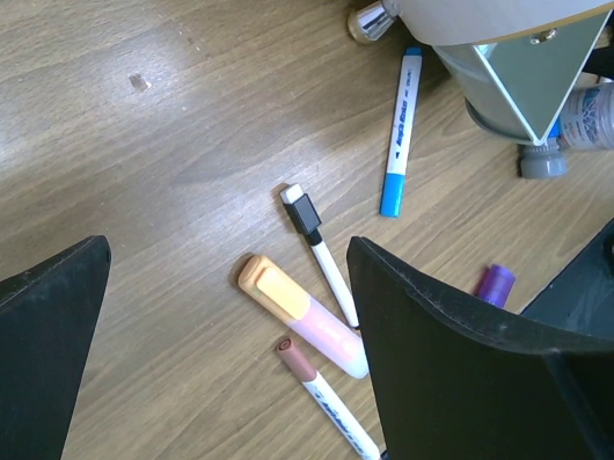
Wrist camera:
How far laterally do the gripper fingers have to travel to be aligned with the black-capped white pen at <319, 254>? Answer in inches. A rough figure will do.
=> right: 2 in
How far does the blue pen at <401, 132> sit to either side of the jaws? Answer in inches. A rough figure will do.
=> right: 5 in
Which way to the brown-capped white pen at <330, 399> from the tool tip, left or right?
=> right
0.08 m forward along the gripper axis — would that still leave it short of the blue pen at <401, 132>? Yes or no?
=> yes
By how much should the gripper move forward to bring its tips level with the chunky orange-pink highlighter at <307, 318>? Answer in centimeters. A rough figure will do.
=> 4 cm
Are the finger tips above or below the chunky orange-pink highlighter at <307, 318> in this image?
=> above
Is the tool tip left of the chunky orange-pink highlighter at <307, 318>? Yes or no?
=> yes
